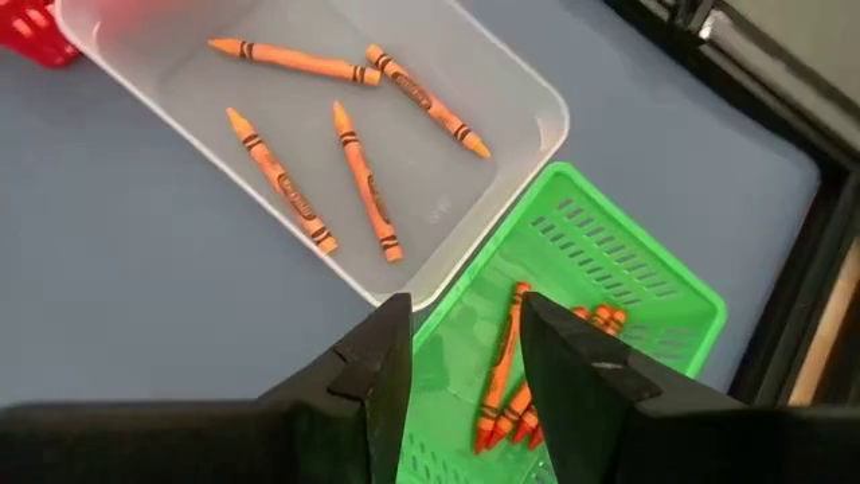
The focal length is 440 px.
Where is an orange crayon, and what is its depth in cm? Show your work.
Position in the image: (419, 94)
Endpoints: (368, 48), (489, 156)
Apparent size = √((489 - 368)² + (156 - 48)²) = 162 px
Physical size ≈ 9.3 cm
Depth = focal length × physical size / apparent size = 440 × 9.3 / 162 = 25.3 cm
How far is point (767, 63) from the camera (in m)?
0.292
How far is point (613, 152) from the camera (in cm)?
27.5
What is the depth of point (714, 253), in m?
0.278
